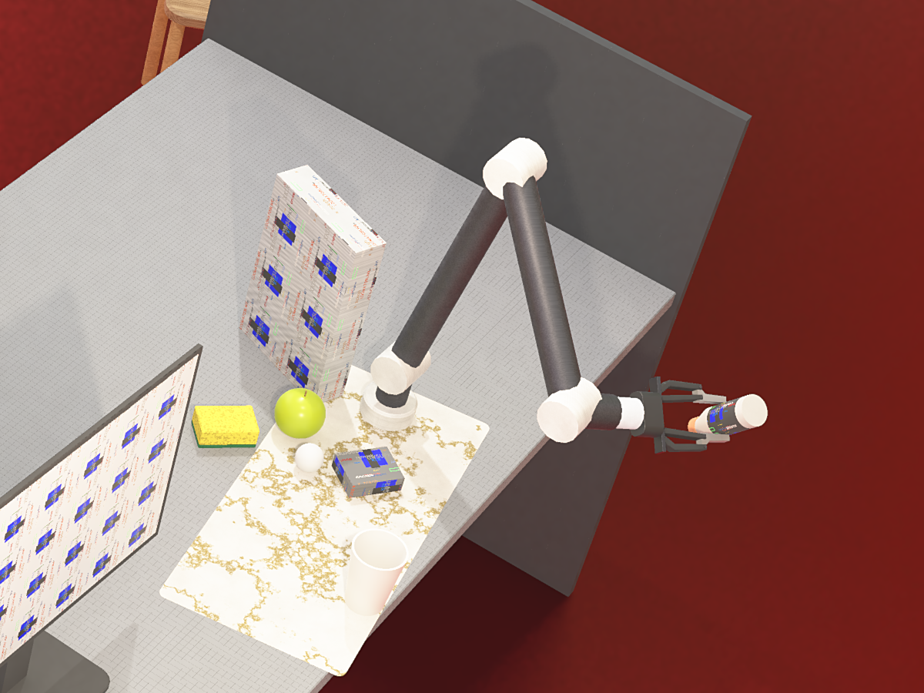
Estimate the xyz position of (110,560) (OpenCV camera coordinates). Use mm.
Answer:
(-469, 286, 3920)

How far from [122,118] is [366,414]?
771 mm

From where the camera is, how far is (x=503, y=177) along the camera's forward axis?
410.0cm

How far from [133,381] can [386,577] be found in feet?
1.85

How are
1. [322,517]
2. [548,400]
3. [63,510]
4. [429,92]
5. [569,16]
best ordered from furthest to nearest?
[569,16] → [429,92] → [322,517] → [548,400] → [63,510]

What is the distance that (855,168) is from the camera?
6600mm

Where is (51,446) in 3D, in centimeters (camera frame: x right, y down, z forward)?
(-59.5, 14.4, 425.4)

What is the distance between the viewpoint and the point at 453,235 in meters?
4.86

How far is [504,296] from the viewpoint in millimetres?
4767

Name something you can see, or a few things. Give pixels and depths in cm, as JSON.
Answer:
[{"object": "sponge", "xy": [225, 426], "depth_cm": 432.2}, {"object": "ball", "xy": [309, 457], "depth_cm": 431.3}]

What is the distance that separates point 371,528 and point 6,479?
0.53 m

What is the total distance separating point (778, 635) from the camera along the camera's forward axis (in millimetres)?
5394

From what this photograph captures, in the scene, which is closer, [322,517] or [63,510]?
[63,510]

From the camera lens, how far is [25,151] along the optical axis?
19.474 feet

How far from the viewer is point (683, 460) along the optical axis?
5.70 meters

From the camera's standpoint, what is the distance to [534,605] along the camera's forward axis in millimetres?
5301

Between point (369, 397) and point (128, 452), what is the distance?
73.4 centimetres

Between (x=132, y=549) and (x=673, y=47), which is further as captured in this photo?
(x=673, y=47)
